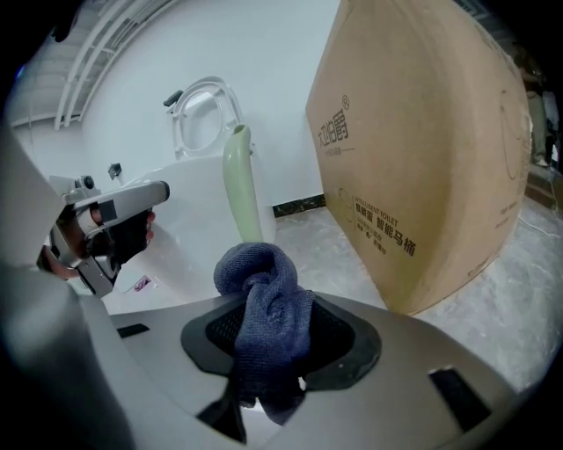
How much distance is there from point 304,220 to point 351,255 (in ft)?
1.330

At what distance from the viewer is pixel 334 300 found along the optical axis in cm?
8.3

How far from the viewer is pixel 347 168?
13.63 inches

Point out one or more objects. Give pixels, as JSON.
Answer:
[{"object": "blue cloth", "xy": [262, 294]}, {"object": "toilet brush", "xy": [240, 184]}]

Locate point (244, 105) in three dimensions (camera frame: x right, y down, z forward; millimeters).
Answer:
(-236, -726, 628)

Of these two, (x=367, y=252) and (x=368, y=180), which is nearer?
(x=368, y=180)

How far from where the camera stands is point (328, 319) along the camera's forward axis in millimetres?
69

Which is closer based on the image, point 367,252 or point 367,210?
point 367,210

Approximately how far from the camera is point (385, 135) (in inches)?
6.11

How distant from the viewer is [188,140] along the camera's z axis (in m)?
0.512

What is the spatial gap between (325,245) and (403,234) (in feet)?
1.201

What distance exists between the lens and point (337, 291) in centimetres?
34.2

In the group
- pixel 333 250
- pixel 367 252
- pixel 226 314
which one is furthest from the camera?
pixel 333 250

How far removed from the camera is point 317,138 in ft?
1.901

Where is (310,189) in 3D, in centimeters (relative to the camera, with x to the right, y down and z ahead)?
(18.2, -24.1, 86.5)

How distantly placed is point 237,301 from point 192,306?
3.0 centimetres

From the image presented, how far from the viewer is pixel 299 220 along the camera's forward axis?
32.60 inches

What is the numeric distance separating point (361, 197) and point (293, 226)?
19.36 inches
